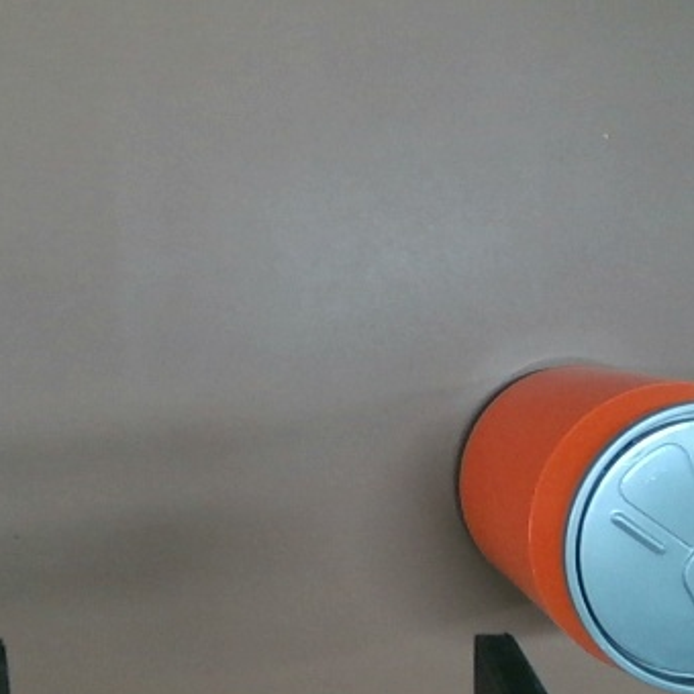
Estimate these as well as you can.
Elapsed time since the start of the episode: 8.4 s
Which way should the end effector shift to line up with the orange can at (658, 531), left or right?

Right.

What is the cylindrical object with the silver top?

An orange can

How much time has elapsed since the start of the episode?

8.4 s

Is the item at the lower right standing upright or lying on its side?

It is standing upright.

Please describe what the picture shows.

The picture shows an orange can with a silver lid on a plain grey surface, with dark gripper tips visible at the bottom edge.

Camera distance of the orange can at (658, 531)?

42.8 centimeters.

